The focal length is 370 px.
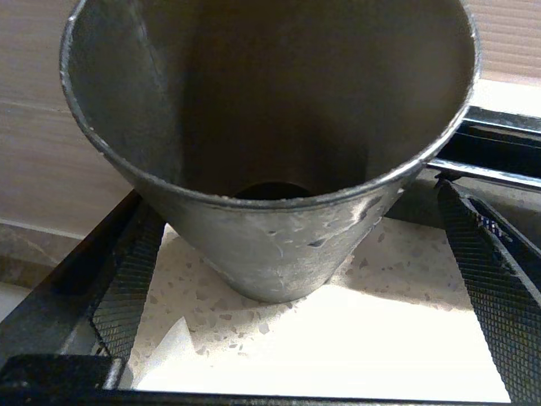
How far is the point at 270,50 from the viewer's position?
10.5 centimetres

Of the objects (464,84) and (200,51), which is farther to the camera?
(200,51)

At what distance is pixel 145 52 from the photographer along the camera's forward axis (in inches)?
3.36

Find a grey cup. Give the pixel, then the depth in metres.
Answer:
(265, 248), 0.067 metres

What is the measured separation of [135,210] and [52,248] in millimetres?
422

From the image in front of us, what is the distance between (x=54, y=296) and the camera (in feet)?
0.233

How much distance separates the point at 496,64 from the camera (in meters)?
0.127

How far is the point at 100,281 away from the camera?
7.5cm

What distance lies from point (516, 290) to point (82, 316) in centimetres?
8.9

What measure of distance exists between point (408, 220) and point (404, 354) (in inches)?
2.30

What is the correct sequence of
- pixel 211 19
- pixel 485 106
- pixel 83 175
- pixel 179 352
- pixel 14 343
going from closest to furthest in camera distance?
pixel 14 343 → pixel 211 19 → pixel 485 106 → pixel 179 352 → pixel 83 175

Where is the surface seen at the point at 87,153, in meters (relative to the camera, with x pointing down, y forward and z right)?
(-0.034, 0.253, -0.127)

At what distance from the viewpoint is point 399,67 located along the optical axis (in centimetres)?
8.8

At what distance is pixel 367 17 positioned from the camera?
3.46 inches

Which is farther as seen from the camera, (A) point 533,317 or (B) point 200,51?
(B) point 200,51

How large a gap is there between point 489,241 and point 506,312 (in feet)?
0.057

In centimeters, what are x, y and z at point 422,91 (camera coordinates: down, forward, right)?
(-2.5, 8.2, 3.4)

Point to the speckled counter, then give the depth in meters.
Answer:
(410,265), 0.162 meters

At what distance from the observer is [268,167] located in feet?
0.506
